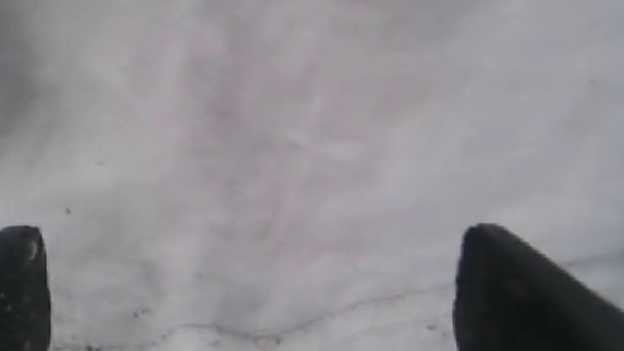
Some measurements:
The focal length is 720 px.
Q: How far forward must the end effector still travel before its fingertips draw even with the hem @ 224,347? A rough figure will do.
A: 3 cm or so.
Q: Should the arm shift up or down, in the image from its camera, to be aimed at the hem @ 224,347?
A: Nudge it down.
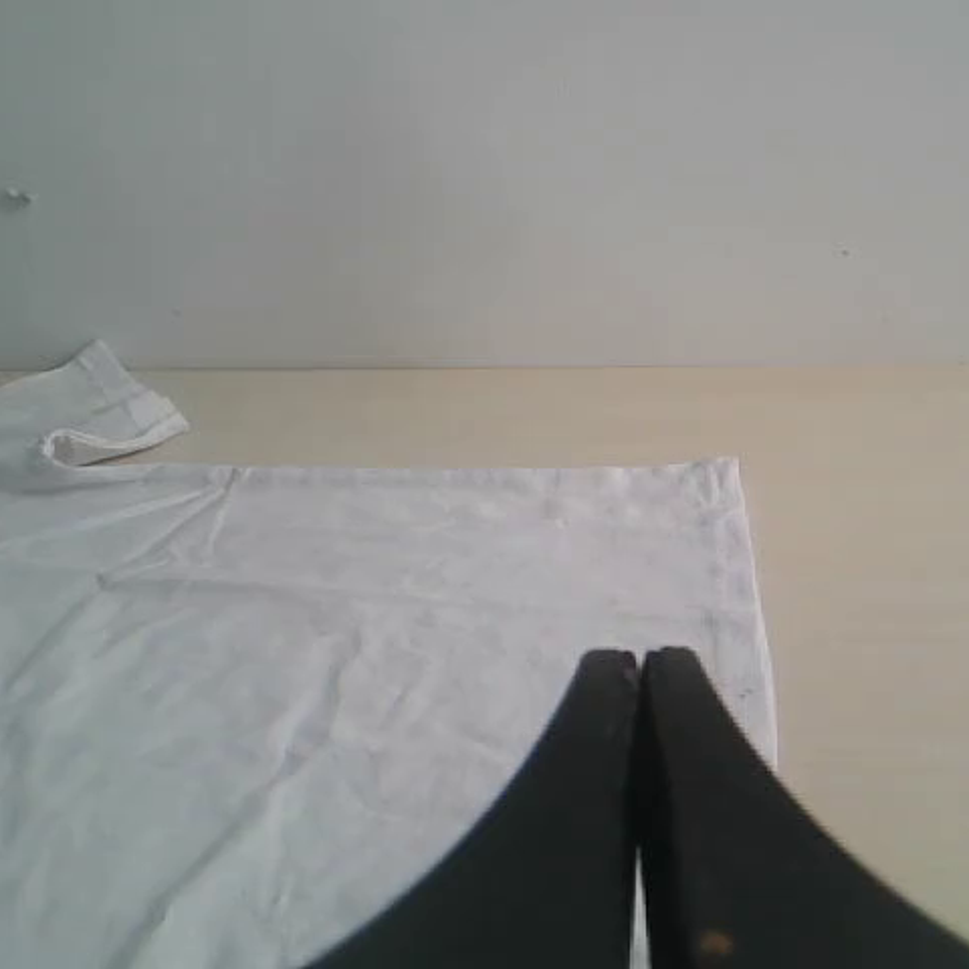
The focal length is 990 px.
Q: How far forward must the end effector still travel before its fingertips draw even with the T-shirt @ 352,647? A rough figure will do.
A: 27 cm or so.
